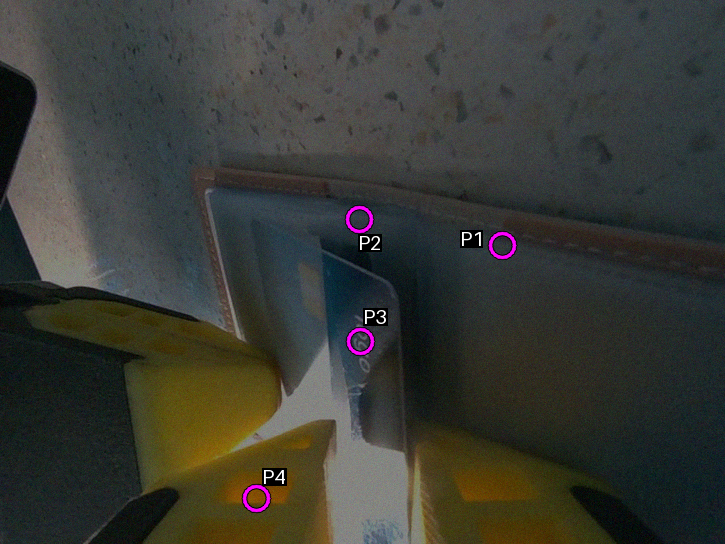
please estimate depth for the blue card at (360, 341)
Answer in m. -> 0.086 metres
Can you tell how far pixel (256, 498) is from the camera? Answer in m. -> 0.072 metres
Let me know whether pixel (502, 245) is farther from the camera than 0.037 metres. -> yes
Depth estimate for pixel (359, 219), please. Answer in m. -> 0.080 metres
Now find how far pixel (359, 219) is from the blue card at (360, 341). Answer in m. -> 0.024 metres
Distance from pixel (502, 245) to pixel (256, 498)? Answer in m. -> 0.057 metres
